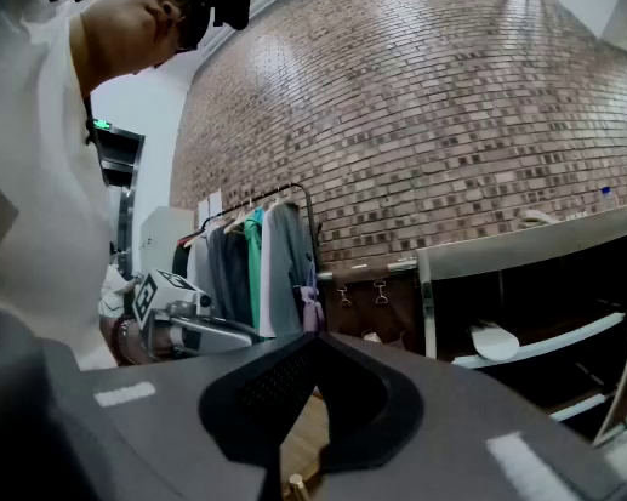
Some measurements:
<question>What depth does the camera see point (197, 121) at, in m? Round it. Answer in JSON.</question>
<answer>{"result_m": 2.37}</answer>
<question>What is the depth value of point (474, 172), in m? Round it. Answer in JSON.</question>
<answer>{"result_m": 0.69}</answer>
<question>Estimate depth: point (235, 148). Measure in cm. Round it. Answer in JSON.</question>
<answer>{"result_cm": 166}</answer>
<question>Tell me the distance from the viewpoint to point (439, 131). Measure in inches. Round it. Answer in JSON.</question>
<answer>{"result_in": 31}</answer>
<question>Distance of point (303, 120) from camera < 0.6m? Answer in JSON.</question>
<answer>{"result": false}</answer>
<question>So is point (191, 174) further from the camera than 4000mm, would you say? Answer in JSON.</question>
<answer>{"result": false}</answer>
